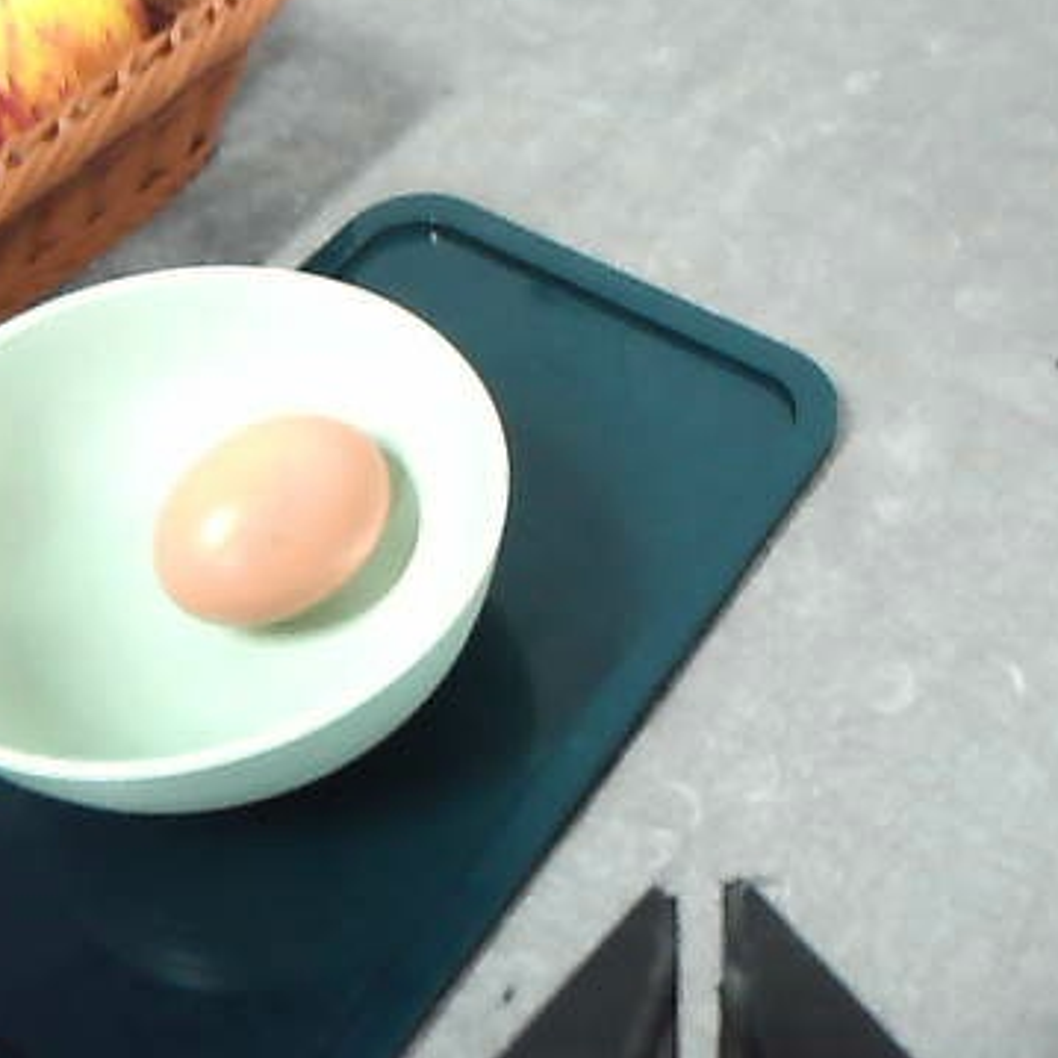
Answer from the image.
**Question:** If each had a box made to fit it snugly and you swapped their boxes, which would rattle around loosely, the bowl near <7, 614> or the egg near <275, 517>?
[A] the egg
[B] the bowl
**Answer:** [A] the egg

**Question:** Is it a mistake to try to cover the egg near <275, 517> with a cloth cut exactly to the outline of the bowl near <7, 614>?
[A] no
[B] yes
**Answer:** [A] no

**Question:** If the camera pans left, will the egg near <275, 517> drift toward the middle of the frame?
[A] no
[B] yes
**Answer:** [B] yes

